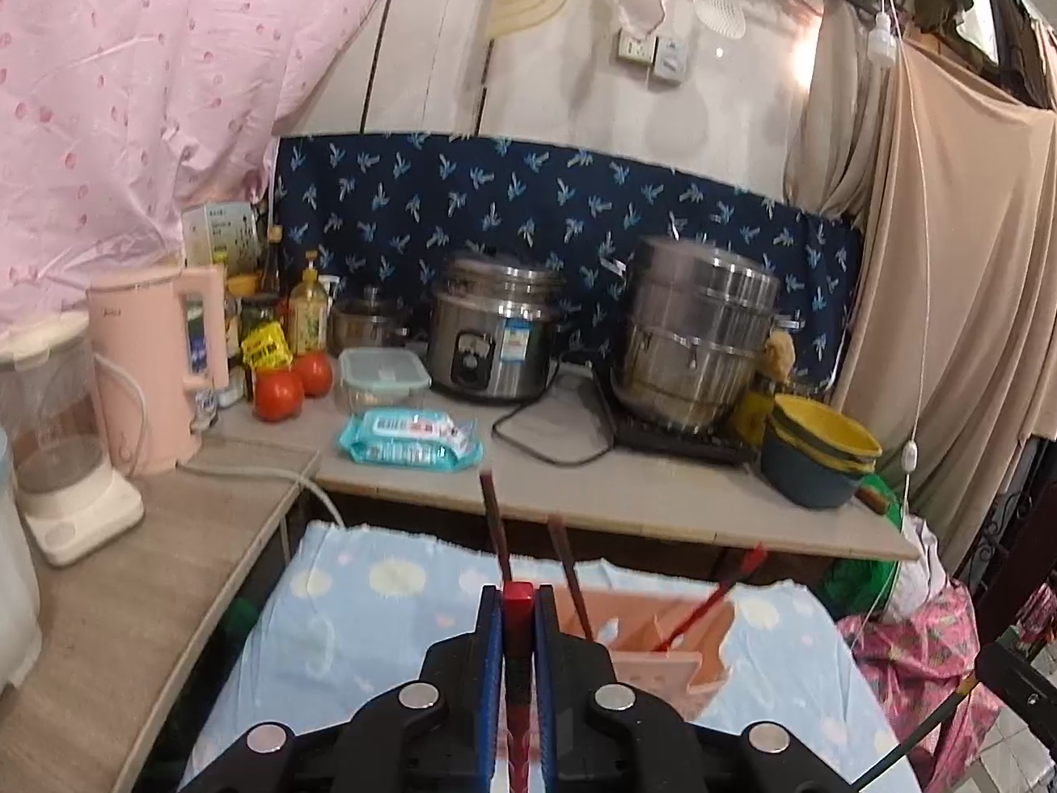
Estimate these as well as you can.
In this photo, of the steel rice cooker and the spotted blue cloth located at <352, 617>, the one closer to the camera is the spotted blue cloth.
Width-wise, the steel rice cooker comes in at 225 mm.
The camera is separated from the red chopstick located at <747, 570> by 311 mm.
